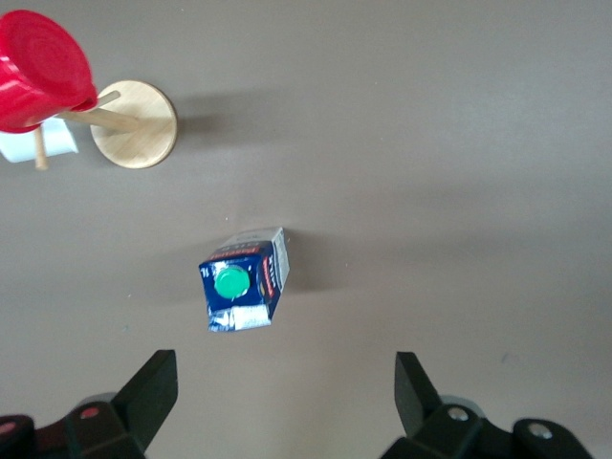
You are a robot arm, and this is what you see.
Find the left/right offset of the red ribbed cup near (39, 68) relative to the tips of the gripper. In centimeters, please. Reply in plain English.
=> About 17.8 centimetres left, I think.
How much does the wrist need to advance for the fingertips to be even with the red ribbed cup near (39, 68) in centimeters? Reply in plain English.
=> Around 10.8 centimetres forward.
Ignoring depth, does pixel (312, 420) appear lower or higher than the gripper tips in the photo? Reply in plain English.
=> In the photo, pixel (312, 420) appears lower than the gripper tips.
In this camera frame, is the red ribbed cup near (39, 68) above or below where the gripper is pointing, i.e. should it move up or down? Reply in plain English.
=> Up.
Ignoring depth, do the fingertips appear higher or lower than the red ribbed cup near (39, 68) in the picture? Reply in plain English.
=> The fingertips are lower in the picture.
